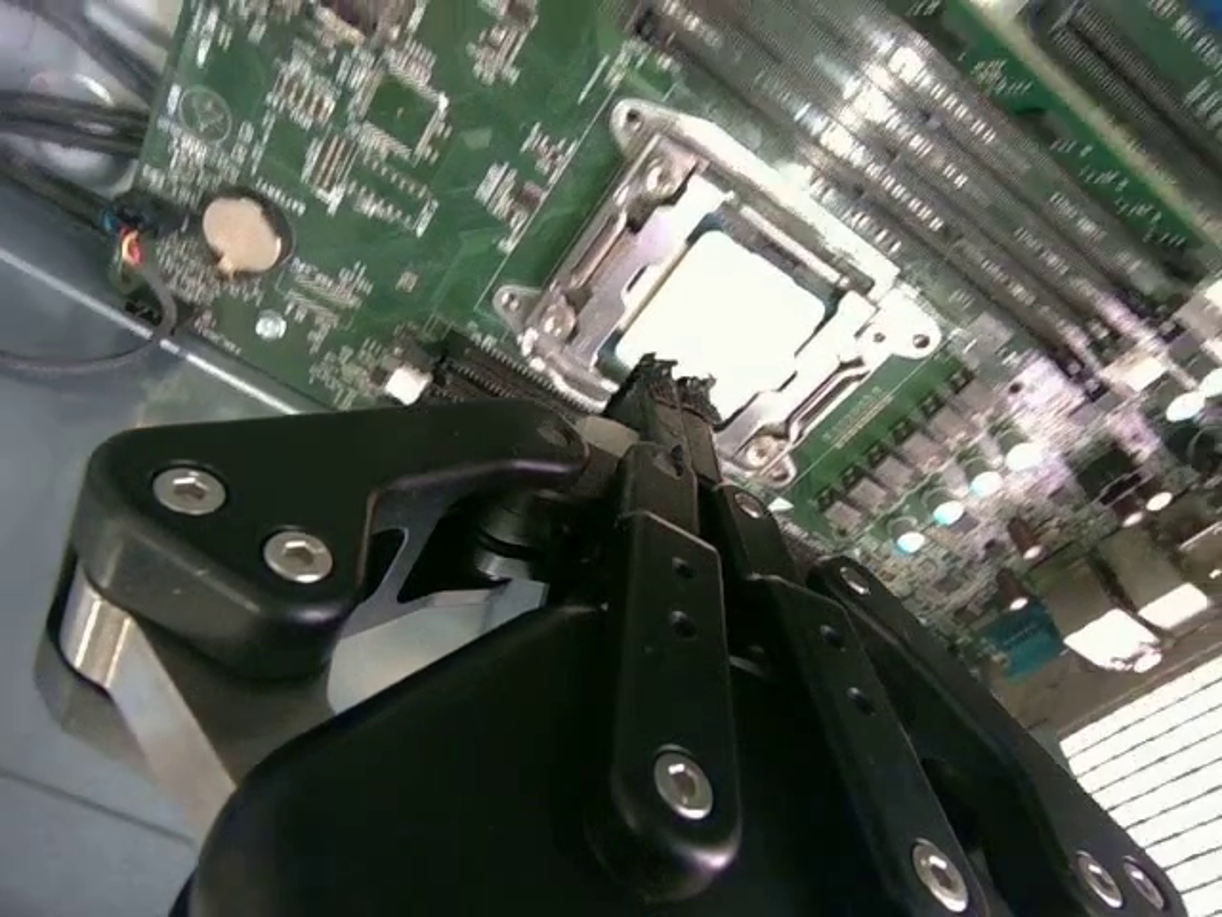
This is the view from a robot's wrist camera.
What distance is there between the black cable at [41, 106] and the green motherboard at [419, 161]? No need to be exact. ~10 cm
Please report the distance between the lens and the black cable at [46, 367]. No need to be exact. ~18 cm
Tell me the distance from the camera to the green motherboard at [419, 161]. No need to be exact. ~18 cm
